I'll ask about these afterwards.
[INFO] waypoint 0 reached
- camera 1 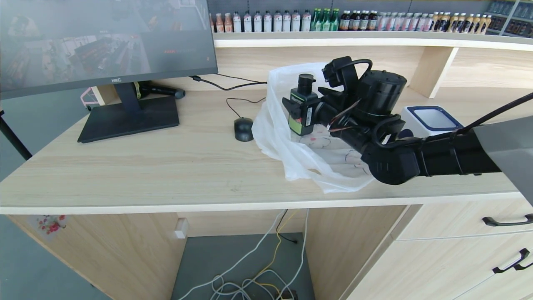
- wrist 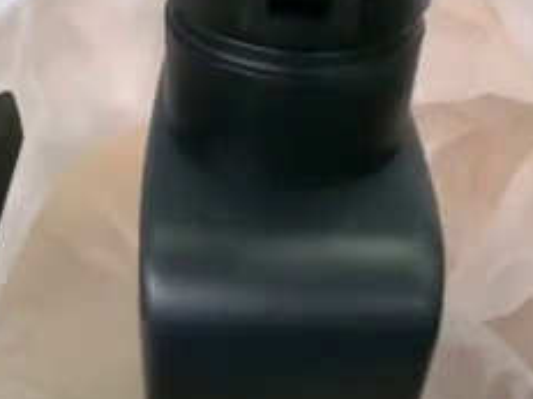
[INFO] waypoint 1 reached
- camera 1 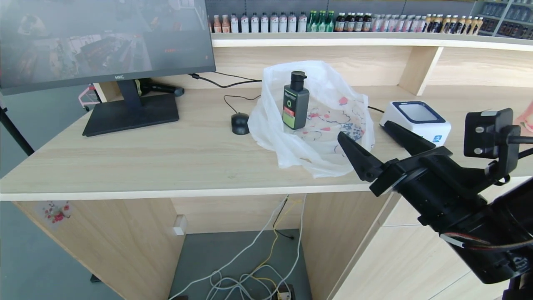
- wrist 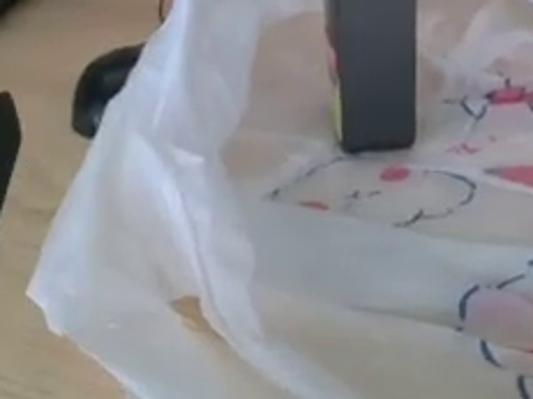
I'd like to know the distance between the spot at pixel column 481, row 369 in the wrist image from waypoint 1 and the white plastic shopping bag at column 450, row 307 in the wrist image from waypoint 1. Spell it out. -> three centimetres
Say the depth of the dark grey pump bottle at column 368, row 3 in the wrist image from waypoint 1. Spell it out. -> thirty-three centimetres
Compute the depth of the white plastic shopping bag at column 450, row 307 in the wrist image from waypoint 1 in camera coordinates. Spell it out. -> twenty-six centimetres
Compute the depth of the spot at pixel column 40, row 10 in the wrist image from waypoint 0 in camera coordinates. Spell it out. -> sixteen centimetres
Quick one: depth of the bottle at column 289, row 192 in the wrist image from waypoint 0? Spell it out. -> ten centimetres
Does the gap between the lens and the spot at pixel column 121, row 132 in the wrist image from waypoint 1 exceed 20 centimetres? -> yes
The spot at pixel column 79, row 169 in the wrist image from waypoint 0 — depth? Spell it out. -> twenty centimetres
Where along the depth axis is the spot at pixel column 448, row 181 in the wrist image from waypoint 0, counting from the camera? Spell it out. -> twenty-three centimetres
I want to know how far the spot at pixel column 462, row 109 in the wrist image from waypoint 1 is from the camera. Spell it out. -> forty centimetres
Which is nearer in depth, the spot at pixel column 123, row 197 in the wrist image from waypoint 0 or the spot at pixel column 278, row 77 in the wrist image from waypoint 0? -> the spot at pixel column 278, row 77 in the wrist image from waypoint 0
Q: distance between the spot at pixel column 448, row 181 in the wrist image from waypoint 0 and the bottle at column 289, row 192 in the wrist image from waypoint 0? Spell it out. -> fourteen centimetres
